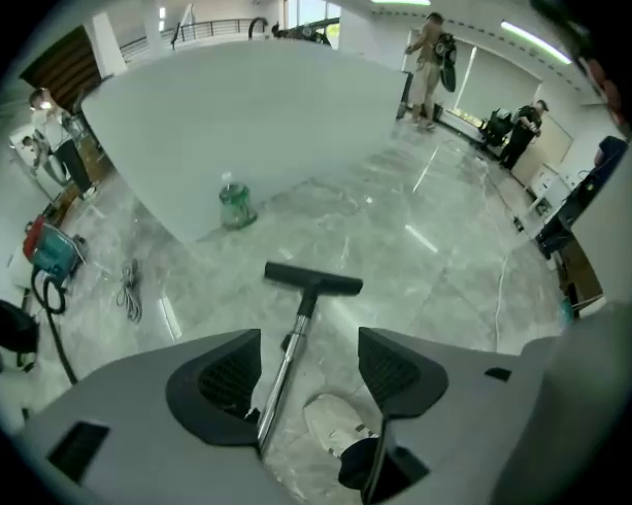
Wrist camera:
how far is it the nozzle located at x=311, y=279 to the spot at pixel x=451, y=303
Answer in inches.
19.4

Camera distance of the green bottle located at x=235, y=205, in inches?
18.1

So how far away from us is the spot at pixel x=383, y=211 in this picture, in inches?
25.3

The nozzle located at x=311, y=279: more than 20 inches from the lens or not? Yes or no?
no

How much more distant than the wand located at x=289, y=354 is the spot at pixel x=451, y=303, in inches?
4.3

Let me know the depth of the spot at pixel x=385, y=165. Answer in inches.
34.4

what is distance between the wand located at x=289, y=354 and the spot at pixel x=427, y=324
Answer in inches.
16.3

